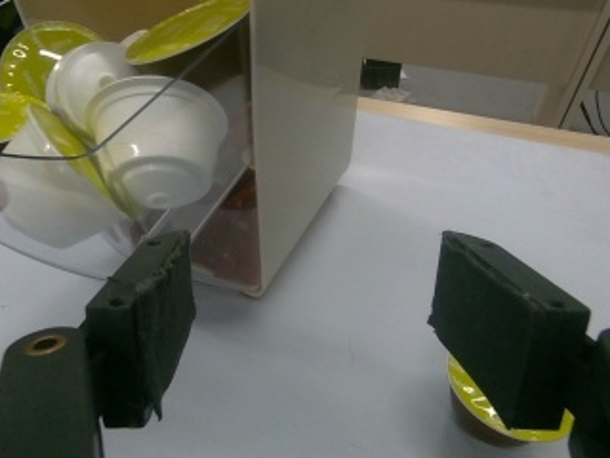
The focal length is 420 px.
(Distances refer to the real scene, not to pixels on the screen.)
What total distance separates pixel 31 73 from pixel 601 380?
0.22 meters

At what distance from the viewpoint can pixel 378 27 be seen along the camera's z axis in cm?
162.4

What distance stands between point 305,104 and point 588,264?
0.23 meters

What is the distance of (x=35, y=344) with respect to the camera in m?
0.06

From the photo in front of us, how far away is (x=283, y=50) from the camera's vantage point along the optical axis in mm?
170

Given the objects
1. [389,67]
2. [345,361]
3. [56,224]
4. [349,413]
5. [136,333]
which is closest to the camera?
[136,333]

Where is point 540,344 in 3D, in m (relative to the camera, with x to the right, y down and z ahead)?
(0.039, 0.019, 0.071)

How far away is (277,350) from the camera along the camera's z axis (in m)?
0.23

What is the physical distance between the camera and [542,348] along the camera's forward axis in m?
0.07

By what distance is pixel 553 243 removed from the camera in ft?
1.02

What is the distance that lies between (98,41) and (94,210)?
0.300ft

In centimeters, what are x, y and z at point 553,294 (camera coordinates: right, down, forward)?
(4.2, 1.1, 7.4)

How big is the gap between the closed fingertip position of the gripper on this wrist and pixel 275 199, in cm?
10.1

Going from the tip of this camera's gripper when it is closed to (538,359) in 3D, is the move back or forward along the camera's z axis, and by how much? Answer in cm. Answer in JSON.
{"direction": "back", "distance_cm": 4.1}

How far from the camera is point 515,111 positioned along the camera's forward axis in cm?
207.3

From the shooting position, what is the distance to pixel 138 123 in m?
0.14

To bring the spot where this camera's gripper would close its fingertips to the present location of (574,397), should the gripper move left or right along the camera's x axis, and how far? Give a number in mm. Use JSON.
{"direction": "right", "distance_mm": 43}

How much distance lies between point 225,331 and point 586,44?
1.66 m

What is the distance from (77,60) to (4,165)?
55 mm

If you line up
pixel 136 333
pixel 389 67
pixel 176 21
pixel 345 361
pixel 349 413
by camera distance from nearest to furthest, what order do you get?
pixel 136 333
pixel 176 21
pixel 349 413
pixel 345 361
pixel 389 67

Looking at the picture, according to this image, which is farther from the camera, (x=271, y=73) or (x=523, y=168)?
(x=523, y=168)

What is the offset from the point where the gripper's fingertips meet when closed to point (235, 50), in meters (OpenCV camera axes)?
(-0.026, -0.071, 0.036)

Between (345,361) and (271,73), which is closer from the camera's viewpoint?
(271,73)

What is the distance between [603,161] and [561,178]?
63mm

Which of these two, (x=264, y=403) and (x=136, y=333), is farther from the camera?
(x=264, y=403)

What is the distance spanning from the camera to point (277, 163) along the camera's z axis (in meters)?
0.20

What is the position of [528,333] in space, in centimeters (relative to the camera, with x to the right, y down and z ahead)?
(3.7, 1.7, 7.1)
